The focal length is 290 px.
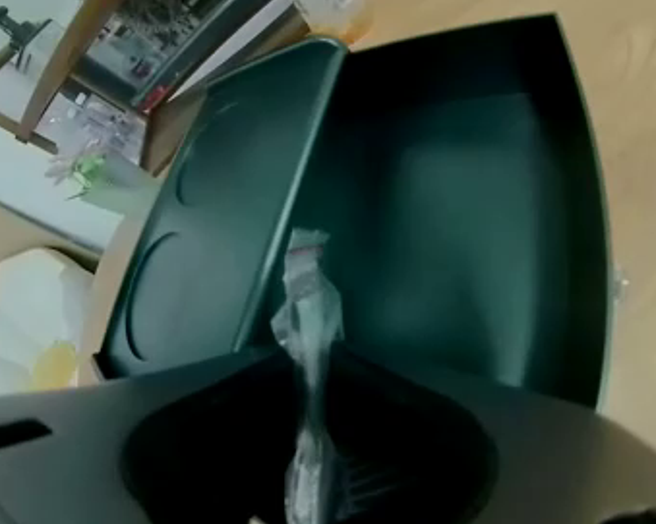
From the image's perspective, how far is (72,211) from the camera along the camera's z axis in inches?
32.01

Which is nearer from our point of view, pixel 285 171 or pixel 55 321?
pixel 285 171

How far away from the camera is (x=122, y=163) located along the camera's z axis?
30.7cm

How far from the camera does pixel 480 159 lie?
15.7 cm

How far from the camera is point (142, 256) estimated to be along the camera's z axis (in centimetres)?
19.8

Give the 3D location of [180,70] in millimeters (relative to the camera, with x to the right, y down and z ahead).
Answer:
(-485, -607, 759)

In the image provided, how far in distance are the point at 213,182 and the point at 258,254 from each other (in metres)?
0.072

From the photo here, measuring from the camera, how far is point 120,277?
1.298ft

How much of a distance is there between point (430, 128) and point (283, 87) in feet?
0.332

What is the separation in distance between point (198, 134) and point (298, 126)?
0.111 metres

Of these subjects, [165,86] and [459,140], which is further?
[165,86]

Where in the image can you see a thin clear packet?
(306, 335)

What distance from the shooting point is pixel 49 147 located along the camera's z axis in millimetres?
555

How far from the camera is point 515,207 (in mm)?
143

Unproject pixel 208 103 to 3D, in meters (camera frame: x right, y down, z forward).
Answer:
(-0.102, -0.131, 0.212)

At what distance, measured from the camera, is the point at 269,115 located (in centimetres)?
16.1

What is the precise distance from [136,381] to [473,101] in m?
0.223

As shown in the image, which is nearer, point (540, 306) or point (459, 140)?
point (540, 306)
